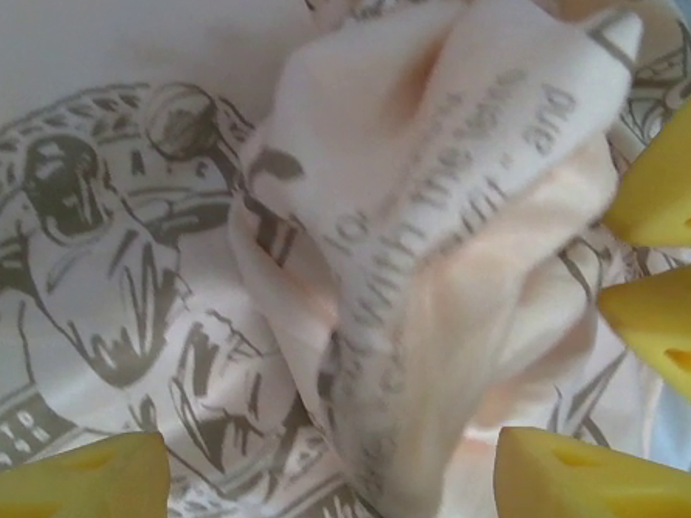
Find the distance between pixel column 257, row 8 and the camera. Answer in centimetres.
14.3 centimetres.

Tell me if pixel column 65, row 25 is beyond 20 centimetres from the camera. Return a boolean.
False

Pixel column 512, row 357 and pixel column 543, row 90: which of them is farther from the lens?
Pixel column 512, row 357.

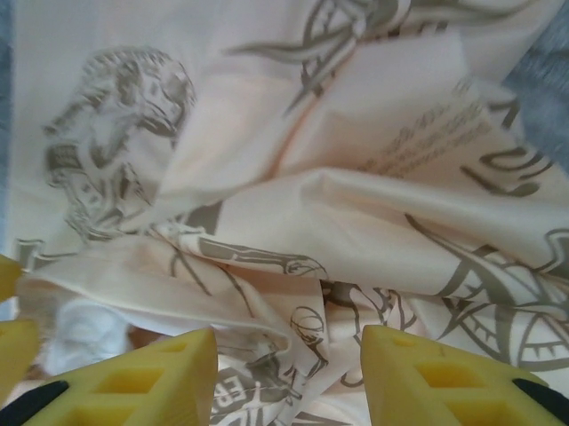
Find the distance between pixel column 449, row 301 and the camera. Answer in centimetres.
12.4 centimetres.

Tell me if pixel column 85, row 287 is beyond 20 centimetres from the camera. Return a boolean.
False

Pixel column 407, row 413 and pixel column 394, row 96: which of them is farther from the lens?
Pixel column 394, row 96.

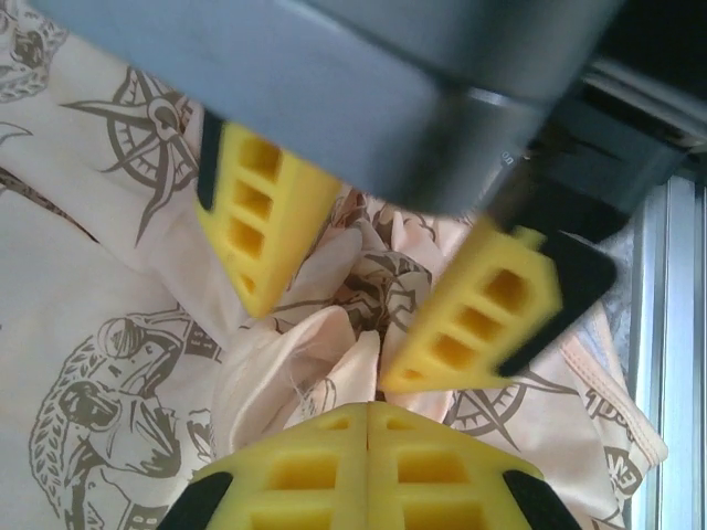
Find the distance between pixel column 450, row 287 and the camera. Answer in centimetres.
9.8 centimetres.

Tell me if pixel column 120, row 445 is beyond 37 centimetres from the camera. Return a boolean.
False

Pixel column 500, row 296 and pixel column 603, row 491: which of them is farther from the lens?
Pixel column 603, row 491.

